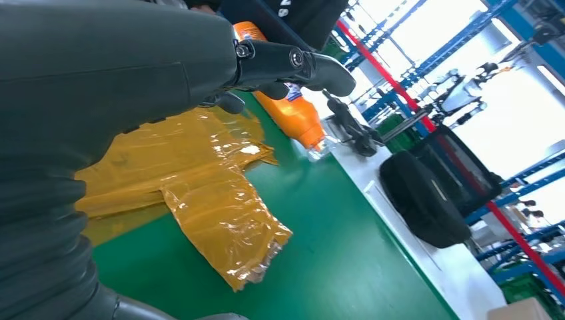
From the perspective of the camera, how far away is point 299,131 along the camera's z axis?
1.634 ft

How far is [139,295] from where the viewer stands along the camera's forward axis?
0.674ft
